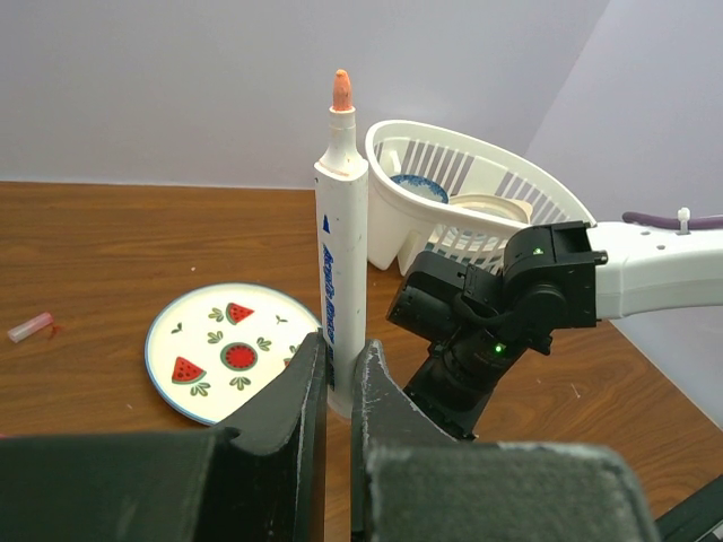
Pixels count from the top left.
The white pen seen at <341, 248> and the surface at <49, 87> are 662 mm apart.
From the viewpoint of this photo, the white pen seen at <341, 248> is 106 mm away.
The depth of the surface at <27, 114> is 578 mm.
